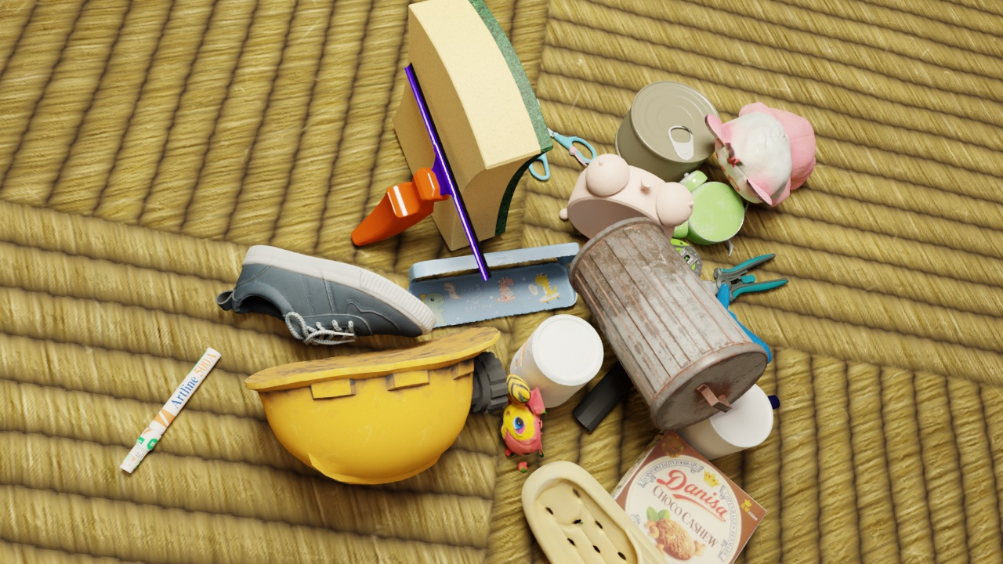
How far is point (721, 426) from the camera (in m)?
0.795
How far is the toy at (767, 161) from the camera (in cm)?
94.9
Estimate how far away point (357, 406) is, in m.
0.660
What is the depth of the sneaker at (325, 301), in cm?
78.6
